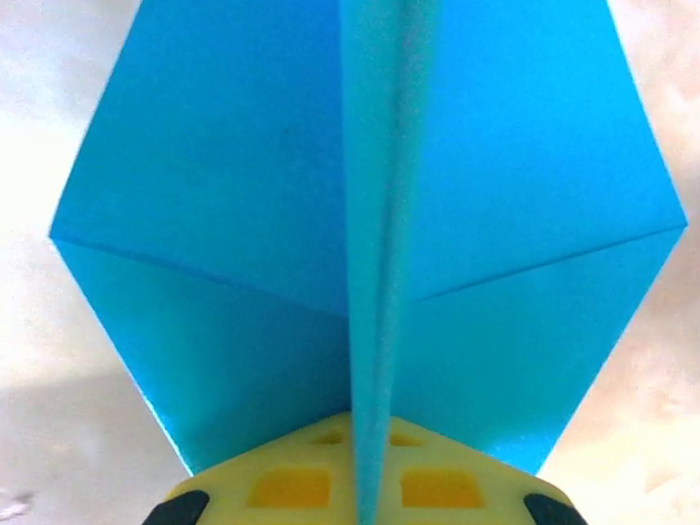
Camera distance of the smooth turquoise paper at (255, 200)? about 6.9cm
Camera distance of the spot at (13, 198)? about 8.2cm
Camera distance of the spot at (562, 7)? about 7.1cm
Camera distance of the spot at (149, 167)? about 6.7cm
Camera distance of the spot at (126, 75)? about 6.7cm
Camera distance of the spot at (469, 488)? about 7.0cm
